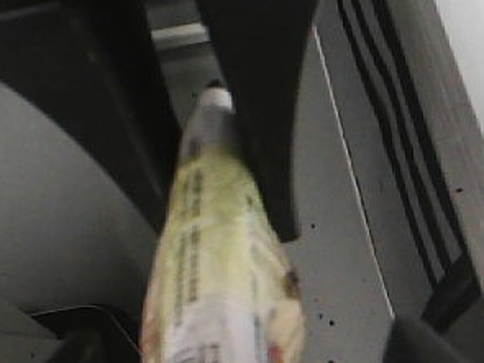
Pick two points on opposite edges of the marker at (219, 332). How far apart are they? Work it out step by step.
True size ≈ 2.5 cm
Edge pixels: (141, 332), (304, 332)
Size in the image = 304 − 141 = 163 px
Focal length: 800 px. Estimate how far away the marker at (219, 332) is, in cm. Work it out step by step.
Depth = focal length × true size / size in the image = 800 × 2.5 / 163 = 12.3 cm
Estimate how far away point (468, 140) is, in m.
0.312
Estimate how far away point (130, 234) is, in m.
1.203
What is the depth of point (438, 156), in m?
0.319
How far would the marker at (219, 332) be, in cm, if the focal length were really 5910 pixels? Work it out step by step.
Depth = focal length × true size / size in the image = 5910 × 2.5 / 163 = 90.6 cm
